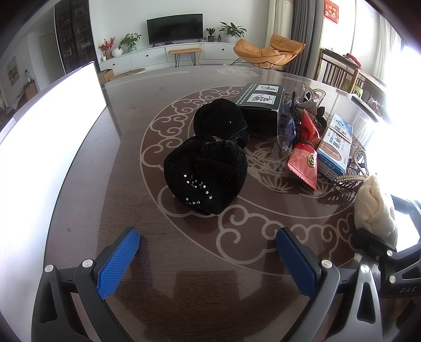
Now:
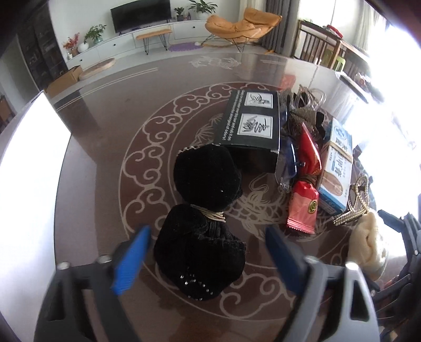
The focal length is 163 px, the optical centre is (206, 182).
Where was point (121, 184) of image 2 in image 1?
[146, 135]
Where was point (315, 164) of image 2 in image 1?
[313, 134]
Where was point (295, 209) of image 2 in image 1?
[294, 157]
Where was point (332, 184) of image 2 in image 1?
[330, 151]
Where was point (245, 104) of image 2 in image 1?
[256, 89]
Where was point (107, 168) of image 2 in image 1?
[136, 125]
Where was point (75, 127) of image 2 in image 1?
[111, 101]
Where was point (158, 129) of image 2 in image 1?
[184, 106]
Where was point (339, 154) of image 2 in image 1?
[338, 135]
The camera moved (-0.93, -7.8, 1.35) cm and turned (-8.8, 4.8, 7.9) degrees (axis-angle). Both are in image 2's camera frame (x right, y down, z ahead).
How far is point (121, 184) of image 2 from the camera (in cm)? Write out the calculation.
Same point in image 1: (146, 135)
Lens distortion: too large to triangulate
Estimated depth: about 15.8 cm
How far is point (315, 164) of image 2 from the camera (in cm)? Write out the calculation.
Same point in image 1: (313, 134)
Lens distortion: too large to triangulate
Estimated depth: about 13.9 cm
